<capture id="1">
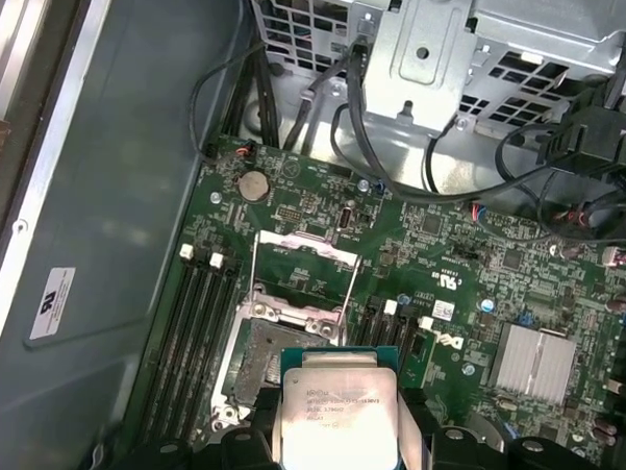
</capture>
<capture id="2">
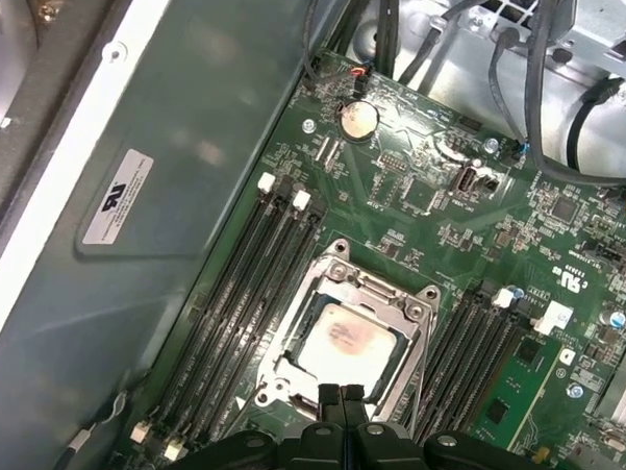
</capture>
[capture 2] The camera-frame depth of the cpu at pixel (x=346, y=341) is 21.8 cm.
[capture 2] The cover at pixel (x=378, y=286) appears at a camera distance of 22.0 cm.
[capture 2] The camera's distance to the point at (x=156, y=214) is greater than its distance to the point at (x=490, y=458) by 5.6 cm.
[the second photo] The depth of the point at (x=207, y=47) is 12.8 cm.
